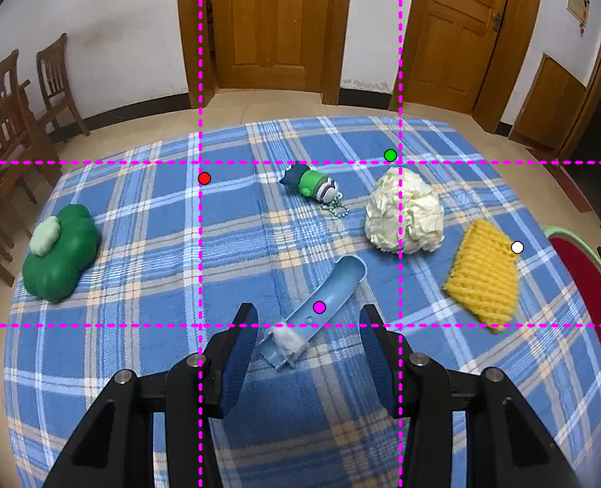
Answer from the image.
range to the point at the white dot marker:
16.1 centimeters
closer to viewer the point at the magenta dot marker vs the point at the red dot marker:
The point at the magenta dot marker
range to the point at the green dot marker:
24.9 centimeters
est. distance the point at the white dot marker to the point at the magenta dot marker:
17.3 centimeters
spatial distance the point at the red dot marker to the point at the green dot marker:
18.5 centimeters
